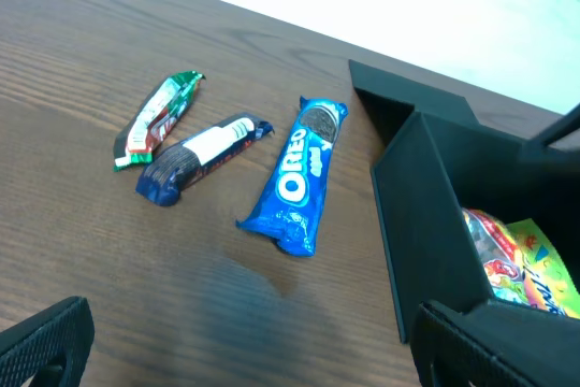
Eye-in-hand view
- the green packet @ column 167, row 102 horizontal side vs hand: left
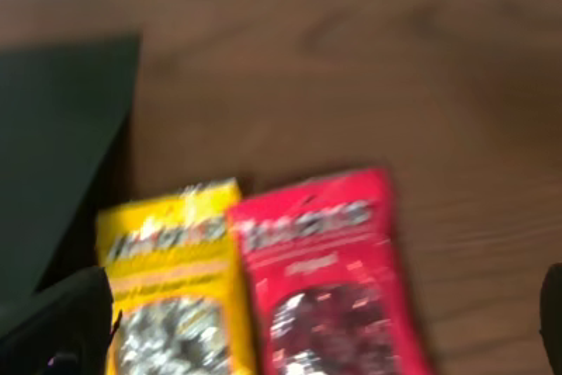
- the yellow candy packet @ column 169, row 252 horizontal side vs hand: left
